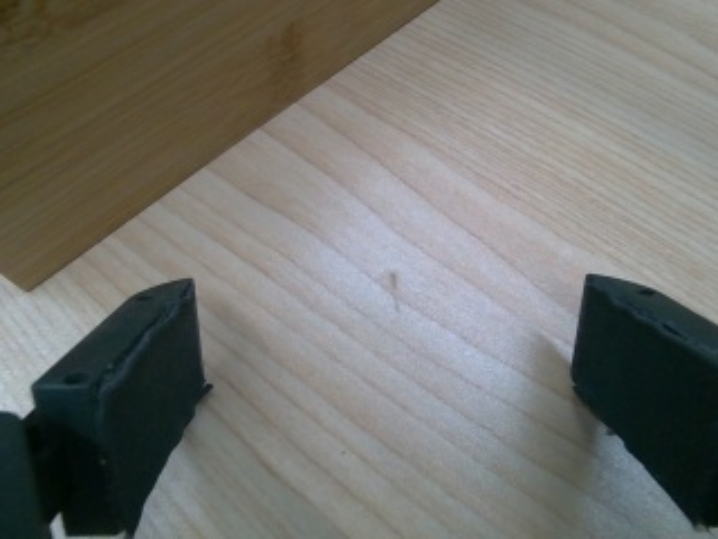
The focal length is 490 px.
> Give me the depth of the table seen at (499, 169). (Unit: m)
0.130 m.
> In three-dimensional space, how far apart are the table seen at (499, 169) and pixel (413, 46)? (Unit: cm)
5.4 cm.
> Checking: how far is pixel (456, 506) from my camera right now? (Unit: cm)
8.9 cm.
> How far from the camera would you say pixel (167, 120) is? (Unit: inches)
4.3 in.
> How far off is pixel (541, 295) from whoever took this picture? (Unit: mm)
111 mm.
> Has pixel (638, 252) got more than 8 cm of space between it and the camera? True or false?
True.
